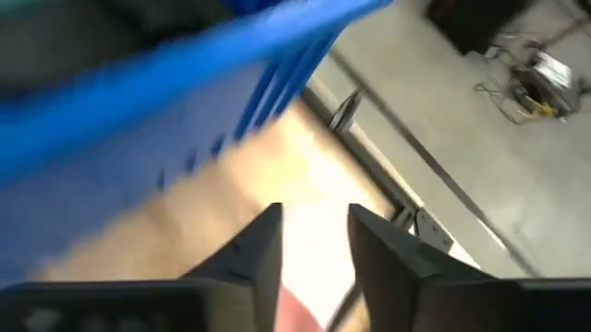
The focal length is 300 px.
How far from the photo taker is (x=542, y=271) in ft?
5.715

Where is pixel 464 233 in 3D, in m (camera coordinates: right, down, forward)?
(0.937, 0.380, 1.639)

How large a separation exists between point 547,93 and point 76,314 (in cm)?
324.4

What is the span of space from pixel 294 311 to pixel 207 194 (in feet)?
0.453

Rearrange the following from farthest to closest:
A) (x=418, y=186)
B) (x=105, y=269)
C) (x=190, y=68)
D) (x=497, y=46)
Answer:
(x=497, y=46)
(x=418, y=186)
(x=105, y=269)
(x=190, y=68)

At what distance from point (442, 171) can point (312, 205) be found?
1.669m

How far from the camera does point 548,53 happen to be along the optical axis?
8.665ft

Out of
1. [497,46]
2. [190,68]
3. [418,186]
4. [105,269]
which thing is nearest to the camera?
[190,68]

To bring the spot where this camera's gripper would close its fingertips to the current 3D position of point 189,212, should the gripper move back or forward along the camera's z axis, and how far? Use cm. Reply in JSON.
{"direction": "forward", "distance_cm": 18.0}

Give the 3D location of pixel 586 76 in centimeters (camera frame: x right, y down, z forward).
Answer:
(271.1, -82.1, 275.2)

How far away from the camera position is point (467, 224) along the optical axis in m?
1.680

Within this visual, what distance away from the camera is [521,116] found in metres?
2.343

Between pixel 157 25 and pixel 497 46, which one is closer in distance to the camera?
pixel 157 25

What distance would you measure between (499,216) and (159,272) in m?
2.064

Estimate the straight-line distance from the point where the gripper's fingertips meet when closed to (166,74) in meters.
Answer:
0.081

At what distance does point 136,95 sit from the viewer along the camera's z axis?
0.359 ft

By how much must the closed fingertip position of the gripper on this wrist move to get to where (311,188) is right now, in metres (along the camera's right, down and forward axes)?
(0.011, 0.010, 0.247)

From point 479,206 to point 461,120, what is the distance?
61.3cm

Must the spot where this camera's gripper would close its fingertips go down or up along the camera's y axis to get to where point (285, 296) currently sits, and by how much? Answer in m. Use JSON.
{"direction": "down", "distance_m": 0.090}

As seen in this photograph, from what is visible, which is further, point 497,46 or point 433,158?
point 497,46

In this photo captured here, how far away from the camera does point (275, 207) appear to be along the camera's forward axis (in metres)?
0.099

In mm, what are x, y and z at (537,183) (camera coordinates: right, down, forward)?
(1707, 134, 2075)

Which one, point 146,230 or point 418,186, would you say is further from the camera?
point 418,186

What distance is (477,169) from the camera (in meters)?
1.899

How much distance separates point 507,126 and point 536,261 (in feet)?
3.231

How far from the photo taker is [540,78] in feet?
7.981

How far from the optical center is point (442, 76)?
7.089 feet
